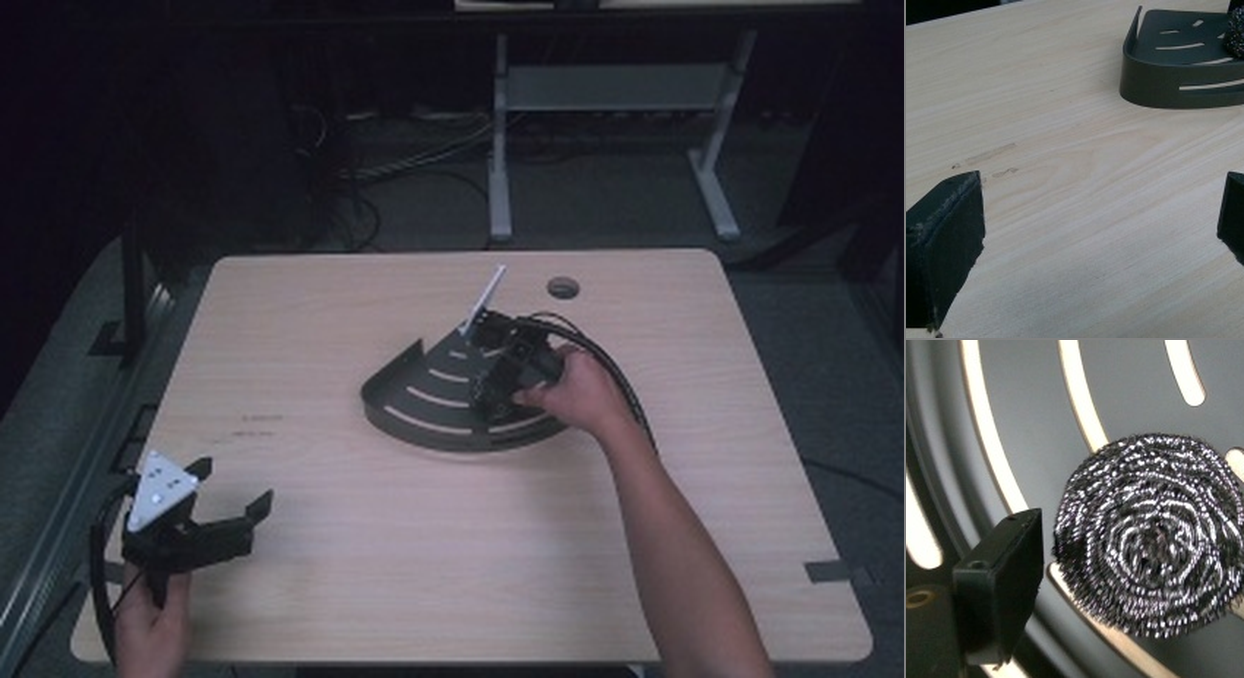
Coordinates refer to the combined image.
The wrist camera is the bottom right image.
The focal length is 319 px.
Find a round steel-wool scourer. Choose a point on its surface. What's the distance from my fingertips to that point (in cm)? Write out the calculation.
Where the fingertips would meet: pixel (1140, 529), depth ≈ 11.2 cm
Round steel-wool scourer: pixel (1152, 530), depth ≈ 7.2 cm
Ahead = object depth - fingertip depth = 7.2 - 11.2 = -4.0 cm
Right of the fingertips ≈ -0.1 cm
Down from the fingertips ≈ -0.3 cm
Distance = √(ahead² + right² + down²) = √((-4.0)² + (-0.1)² + (-0.3)²) = 4.0 cm
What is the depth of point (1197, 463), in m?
0.074
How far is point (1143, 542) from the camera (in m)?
0.073
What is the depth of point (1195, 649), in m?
0.120
